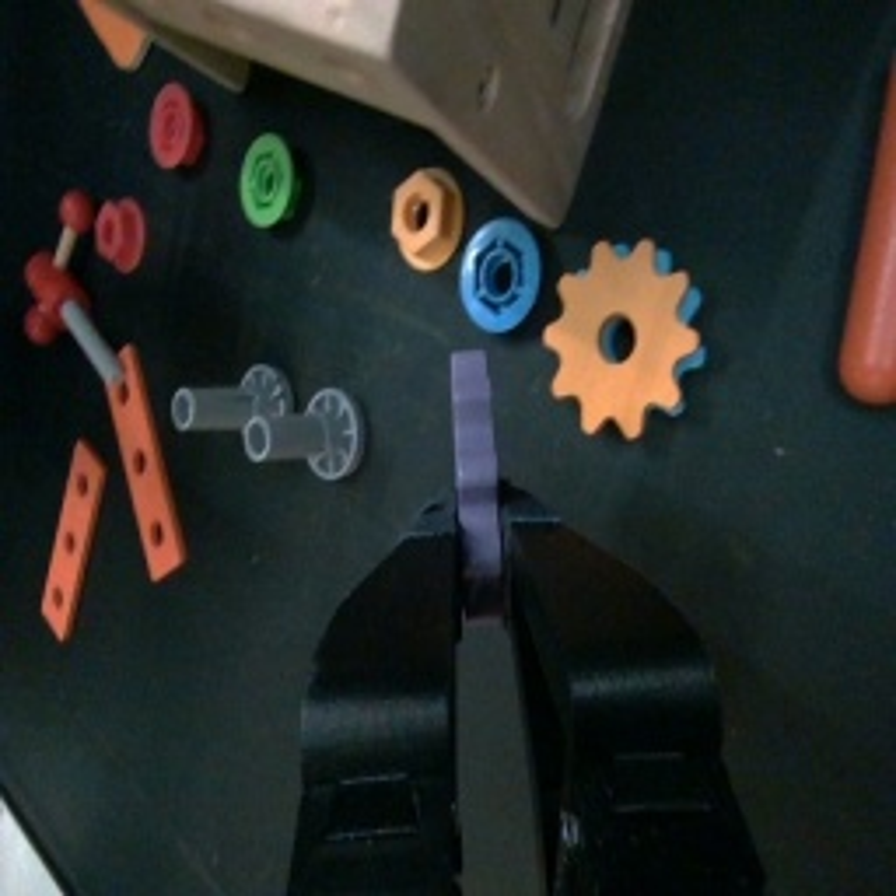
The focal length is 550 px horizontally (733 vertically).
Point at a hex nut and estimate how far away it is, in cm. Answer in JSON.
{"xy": [428, 211], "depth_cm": 24.1}
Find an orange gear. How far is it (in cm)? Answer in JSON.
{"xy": [631, 295], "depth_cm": 18.8}
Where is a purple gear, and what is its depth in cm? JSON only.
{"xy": [477, 407], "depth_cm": 12.0}
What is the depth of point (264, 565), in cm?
29.3
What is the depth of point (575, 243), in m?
0.212
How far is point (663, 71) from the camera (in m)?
0.195
